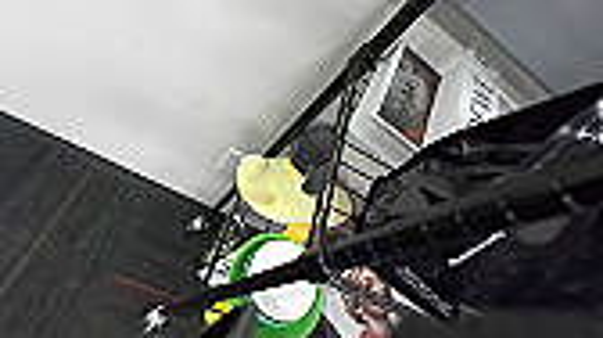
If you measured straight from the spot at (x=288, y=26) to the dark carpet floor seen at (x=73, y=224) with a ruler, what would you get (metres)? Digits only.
0.96
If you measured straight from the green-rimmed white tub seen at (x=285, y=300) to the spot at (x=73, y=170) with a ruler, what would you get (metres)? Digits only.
0.91
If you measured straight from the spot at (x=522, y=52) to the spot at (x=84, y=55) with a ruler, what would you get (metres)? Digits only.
0.82
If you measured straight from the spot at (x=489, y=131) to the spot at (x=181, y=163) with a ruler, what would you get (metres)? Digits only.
0.88
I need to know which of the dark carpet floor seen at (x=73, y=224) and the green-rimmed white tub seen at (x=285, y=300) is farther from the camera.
dark carpet floor
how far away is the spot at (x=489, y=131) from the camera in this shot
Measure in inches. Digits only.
10
